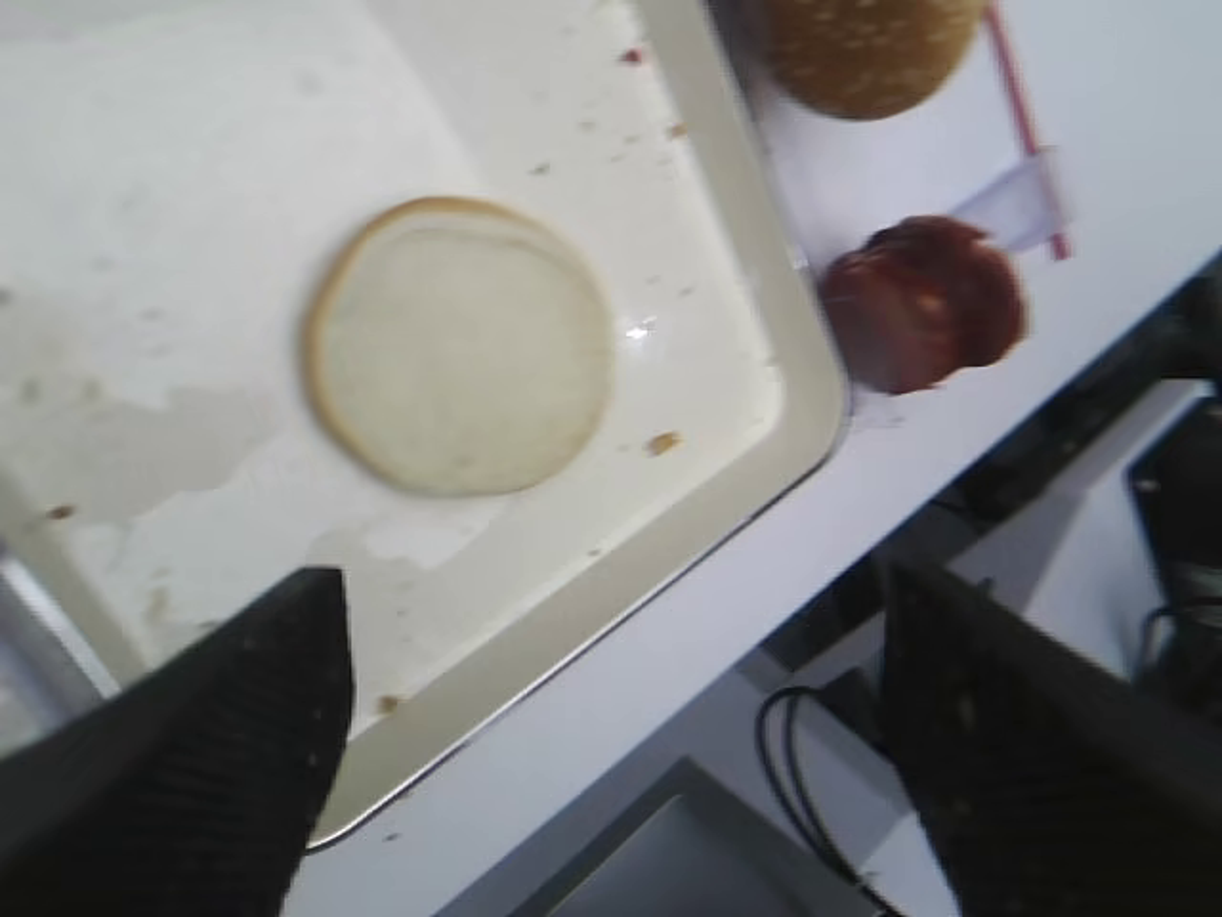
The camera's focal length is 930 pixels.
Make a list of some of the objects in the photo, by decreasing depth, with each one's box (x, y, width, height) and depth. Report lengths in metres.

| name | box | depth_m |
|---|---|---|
| brown round object | [821, 218, 204, 176] | 0.312 |
| brown round object | [762, 0, 225, 120] | 0.291 |
| round beige disc | [306, 199, 307, 296] | 0.285 |
| white plastic tray | [0, 0, 844, 839] | 0.243 |

